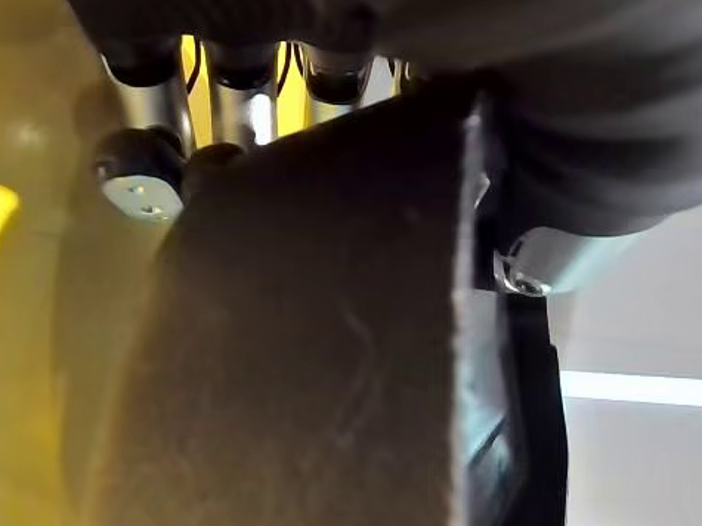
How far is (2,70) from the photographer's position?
11.8 cm

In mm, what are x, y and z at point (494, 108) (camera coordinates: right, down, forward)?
(20, -22, 63)

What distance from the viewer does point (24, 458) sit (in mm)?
127

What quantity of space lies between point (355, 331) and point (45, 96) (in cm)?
11.6

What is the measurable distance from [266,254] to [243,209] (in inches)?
0.42

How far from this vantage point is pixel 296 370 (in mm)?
62

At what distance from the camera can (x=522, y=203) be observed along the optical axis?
0.075 m

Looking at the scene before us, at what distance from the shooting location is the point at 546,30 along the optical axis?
5.0 cm

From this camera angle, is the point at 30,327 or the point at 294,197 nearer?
the point at 294,197

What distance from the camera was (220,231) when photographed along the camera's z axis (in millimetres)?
74

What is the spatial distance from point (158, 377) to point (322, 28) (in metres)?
0.060

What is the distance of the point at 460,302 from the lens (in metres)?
0.056

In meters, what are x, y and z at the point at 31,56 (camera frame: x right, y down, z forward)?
(-0.087, -0.056, 0.120)

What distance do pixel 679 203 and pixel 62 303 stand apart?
0.132 m

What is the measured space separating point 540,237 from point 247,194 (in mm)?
51

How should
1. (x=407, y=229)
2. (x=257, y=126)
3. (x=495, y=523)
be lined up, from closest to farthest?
(x=407, y=229)
(x=495, y=523)
(x=257, y=126)

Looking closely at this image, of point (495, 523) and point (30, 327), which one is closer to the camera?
point (495, 523)

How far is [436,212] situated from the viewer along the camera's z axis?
0.061 meters

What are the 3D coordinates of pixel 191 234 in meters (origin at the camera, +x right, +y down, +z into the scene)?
(-0.028, -0.005, 0.077)

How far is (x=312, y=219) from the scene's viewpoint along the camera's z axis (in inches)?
2.62

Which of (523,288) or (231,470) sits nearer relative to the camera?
(231,470)

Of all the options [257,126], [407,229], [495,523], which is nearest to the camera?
[407,229]

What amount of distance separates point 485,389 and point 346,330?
0.148 ft
